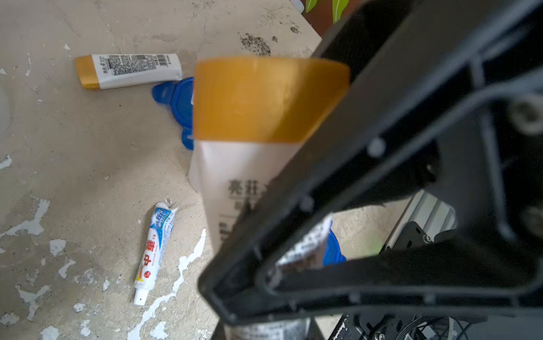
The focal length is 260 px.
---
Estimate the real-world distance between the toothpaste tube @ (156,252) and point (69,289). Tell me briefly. It comes to 3.2 inches.
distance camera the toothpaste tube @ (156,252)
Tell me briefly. About 10.4 inches.
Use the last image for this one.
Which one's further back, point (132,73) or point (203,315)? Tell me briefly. point (132,73)
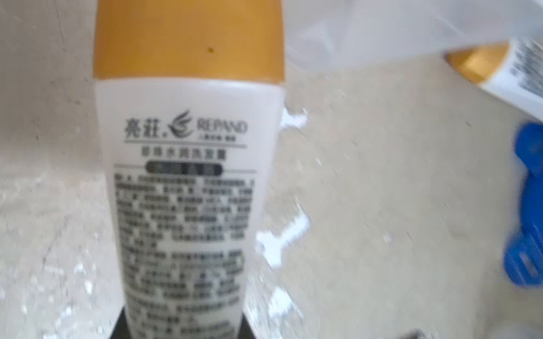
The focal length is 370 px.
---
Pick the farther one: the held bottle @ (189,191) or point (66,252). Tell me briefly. That would be point (66,252).
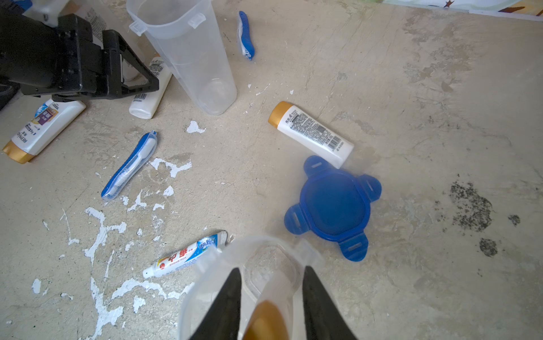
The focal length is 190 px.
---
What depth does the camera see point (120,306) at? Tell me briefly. I'd estimate 9.0 inches.
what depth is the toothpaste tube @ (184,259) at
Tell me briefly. Close to 8.8 inches.
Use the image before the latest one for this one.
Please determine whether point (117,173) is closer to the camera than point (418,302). Yes
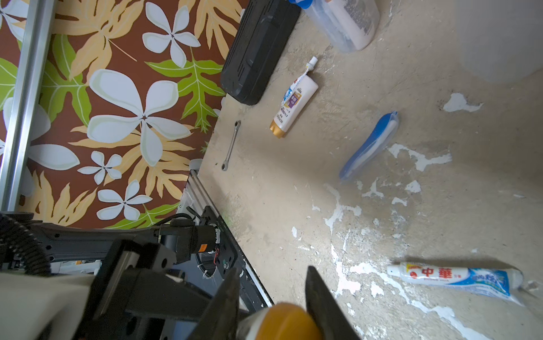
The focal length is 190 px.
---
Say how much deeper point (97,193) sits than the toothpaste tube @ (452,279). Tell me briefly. 15.4 inches.
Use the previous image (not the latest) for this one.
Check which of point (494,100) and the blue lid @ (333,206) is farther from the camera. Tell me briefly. Farther: point (494,100)
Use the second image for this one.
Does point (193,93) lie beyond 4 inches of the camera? No
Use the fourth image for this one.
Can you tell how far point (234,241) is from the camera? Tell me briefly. Roughly 18.3 inches.
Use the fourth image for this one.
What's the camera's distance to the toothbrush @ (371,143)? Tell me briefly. It's about 10.2 inches away.
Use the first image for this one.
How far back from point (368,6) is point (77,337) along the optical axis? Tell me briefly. Something like 5.8 inches.
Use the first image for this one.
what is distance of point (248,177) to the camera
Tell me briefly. 2.5 inches from the camera.
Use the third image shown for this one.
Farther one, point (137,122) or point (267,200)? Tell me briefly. Point (137,122) is the more distant one.
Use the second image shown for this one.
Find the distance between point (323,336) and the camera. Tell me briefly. The camera is 9.5 inches from point (323,336).
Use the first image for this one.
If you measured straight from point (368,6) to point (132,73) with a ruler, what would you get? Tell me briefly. About 12.6 inches.
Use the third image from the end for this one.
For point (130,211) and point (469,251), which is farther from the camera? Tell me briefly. My answer is point (469,251).
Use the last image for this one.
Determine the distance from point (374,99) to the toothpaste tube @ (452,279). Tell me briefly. 8.6 inches or so.
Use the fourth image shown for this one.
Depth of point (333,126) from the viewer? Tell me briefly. Depth: 12.6 inches.
